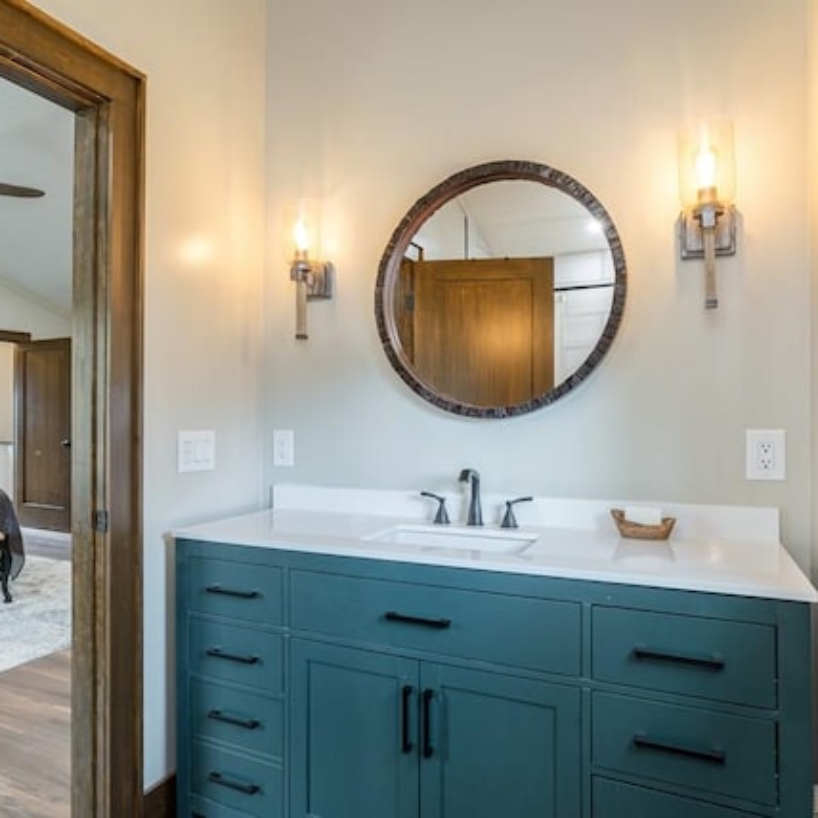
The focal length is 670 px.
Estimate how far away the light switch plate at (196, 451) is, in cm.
213.3
